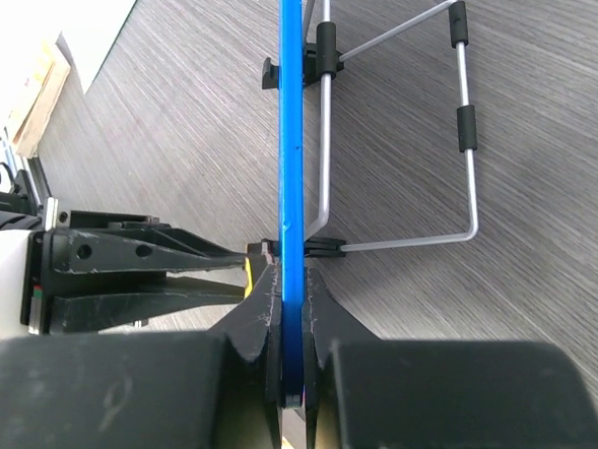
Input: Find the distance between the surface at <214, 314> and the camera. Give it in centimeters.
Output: roughly 37.9 centimeters
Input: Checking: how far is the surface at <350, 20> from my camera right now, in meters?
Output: roughly 0.332 meters
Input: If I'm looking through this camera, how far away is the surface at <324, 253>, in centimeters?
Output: roughly 29.7 centimeters
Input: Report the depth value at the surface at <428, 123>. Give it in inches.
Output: roughly 10.8 inches
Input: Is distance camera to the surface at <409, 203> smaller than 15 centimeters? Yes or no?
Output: no
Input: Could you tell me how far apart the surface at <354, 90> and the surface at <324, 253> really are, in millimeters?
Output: roughly 133 millimeters
